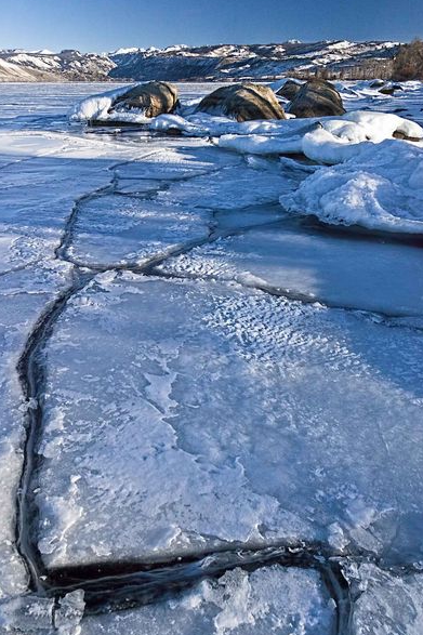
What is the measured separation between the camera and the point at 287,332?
1.32m

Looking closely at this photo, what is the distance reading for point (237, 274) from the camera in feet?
5.66

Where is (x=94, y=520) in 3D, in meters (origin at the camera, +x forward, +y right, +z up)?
(0.75, -0.19, -0.33)

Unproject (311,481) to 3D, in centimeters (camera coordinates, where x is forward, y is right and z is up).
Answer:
(82, 18, -29)

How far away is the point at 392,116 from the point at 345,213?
144 inches

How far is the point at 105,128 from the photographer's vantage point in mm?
7533

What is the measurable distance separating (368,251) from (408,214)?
50 centimetres

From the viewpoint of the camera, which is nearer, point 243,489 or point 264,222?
point 243,489

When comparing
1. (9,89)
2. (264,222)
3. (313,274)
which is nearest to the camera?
(313,274)

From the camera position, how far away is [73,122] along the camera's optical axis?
790cm

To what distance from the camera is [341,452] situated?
0.88m

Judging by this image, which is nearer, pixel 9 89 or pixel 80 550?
pixel 80 550

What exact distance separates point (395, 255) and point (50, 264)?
143 centimetres

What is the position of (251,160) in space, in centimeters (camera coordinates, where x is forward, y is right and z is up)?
(444, 39, 151)

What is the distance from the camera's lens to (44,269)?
1778 mm

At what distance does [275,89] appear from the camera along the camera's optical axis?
13116mm

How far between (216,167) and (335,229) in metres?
2.10

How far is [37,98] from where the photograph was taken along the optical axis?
13.3 metres

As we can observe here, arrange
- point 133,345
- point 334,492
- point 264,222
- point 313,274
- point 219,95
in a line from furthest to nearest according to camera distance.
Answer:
point 219,95
point 264,222
point 313,274
point 133,345
point 334,492

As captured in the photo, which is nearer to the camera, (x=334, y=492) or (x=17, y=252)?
(x=334, y=492)

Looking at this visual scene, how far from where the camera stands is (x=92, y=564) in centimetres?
68

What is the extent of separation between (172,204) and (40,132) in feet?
15.2

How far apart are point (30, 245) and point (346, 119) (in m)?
4.52
